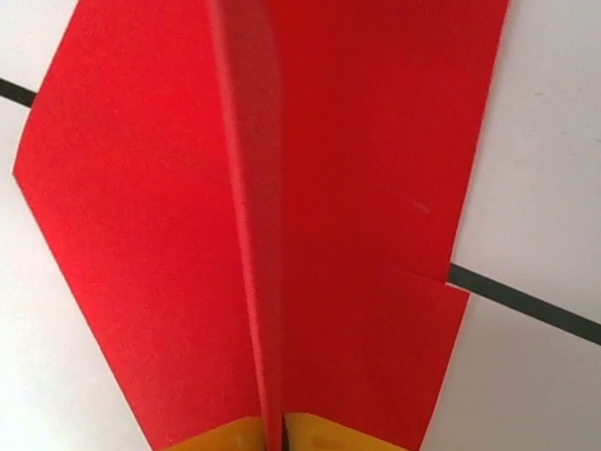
Q1. How far back from the lens is point 445,133?
A1. 11.5 cm

Q2. what is distance of point 10,349 to the camera
A2. 11.0 cm

Q3. How far is point 421,402 from where the picture was taken?
A3. 10.5 cm

Q4. Give the depth of point 463,60 relative to the camera.
A4. 11.8 cm

Q5. Estimate how far from the lens point 78,261 is.
A5. 11.3 cm

Q6. Would point 376,253 be more than 14 cm from the camera in this shot?
A6. no

